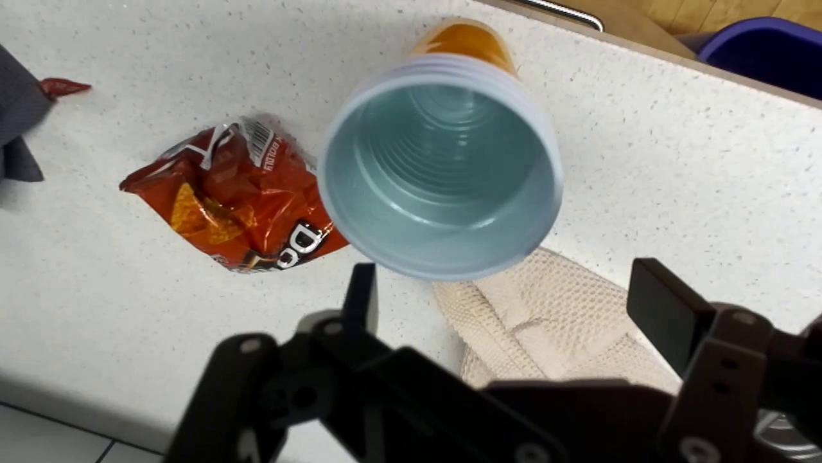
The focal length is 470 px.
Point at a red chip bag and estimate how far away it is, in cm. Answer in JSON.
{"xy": [237, 199], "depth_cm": 29.2}
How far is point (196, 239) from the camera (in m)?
0.297
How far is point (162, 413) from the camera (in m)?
0.578
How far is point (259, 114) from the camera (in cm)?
33.2
